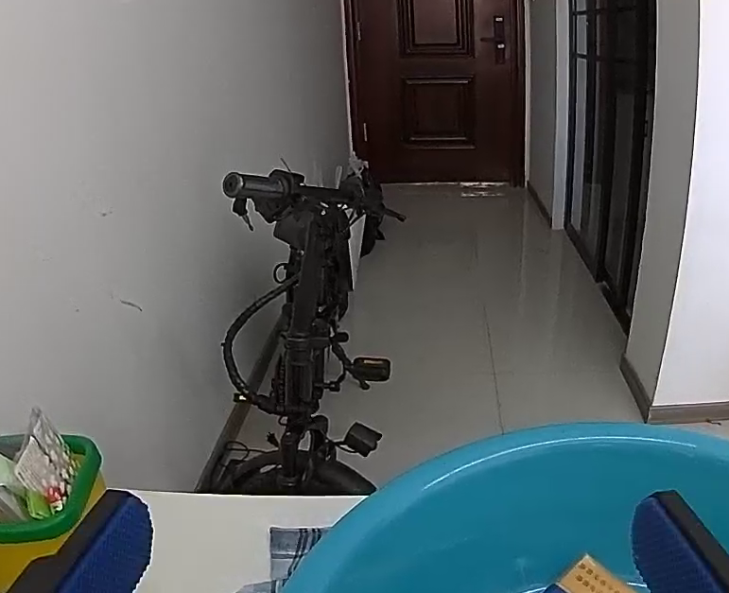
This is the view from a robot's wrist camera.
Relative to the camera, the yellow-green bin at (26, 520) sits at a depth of 30.9 cm.
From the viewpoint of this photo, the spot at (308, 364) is 105.2 cm away.
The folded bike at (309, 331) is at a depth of 105.4 cm.
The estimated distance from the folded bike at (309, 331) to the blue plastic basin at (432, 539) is 76.0 cm.
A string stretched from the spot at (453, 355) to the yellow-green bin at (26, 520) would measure 185.0 cm.
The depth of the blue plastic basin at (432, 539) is 31.0 cm.
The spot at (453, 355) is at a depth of 207.6 cm.
